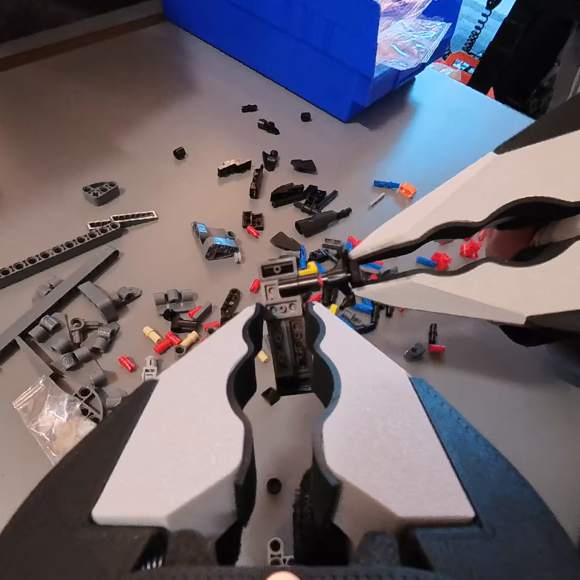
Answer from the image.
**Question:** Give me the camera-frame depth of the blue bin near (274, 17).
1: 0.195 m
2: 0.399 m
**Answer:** 2

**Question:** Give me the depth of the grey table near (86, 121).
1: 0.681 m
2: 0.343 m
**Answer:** 2

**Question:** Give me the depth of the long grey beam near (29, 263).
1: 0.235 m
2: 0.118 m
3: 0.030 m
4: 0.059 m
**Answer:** 1

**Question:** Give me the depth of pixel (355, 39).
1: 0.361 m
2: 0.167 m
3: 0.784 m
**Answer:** 1

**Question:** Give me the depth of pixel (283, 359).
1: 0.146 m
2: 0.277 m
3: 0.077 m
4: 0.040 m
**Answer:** 1

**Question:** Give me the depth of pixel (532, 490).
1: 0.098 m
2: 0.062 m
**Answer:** 2

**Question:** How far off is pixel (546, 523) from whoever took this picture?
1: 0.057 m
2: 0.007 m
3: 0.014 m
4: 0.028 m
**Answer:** 1

